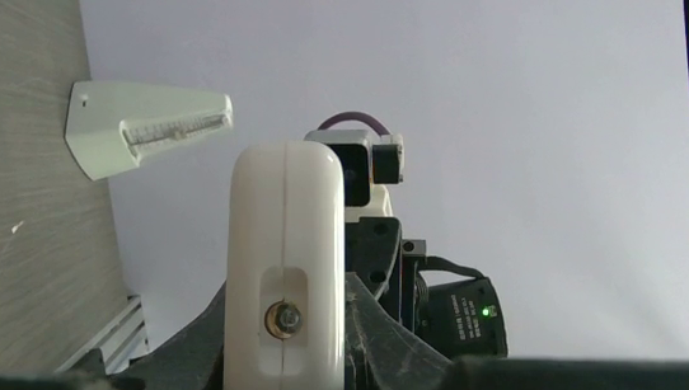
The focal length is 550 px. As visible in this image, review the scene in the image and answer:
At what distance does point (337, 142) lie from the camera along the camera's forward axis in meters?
0.31

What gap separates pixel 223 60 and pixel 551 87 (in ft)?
1.68

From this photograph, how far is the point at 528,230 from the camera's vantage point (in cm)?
90.6

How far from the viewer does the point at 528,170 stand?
89.7cm

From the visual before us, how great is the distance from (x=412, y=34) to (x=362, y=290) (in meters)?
0.79

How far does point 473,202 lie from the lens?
35.08 inches

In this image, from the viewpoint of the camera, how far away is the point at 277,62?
0.83 m

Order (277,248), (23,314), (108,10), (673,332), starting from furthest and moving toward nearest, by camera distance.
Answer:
(673,332), (108,10), (23,314), (277,248)

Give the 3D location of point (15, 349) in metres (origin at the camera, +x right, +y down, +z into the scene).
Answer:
(-0.297, 0.140, 0.470)

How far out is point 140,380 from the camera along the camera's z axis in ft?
0.23

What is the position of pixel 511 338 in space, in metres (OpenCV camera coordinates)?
(0.275, 0.238, 0.918)

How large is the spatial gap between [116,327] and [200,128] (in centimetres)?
29.6

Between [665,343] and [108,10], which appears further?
[665,343]

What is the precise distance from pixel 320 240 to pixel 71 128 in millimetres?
669

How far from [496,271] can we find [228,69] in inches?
20.96

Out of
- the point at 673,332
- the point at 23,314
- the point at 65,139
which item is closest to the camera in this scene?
the point at 23,314

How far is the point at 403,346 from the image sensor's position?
0.09 meters

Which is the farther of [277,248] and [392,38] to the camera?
[392,38]

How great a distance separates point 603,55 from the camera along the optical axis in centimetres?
89.5

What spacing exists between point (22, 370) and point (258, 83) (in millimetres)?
513

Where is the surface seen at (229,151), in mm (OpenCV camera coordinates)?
(-177, -66, 836)

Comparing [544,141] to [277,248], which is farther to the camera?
[544,141]

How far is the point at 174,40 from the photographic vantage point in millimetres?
812
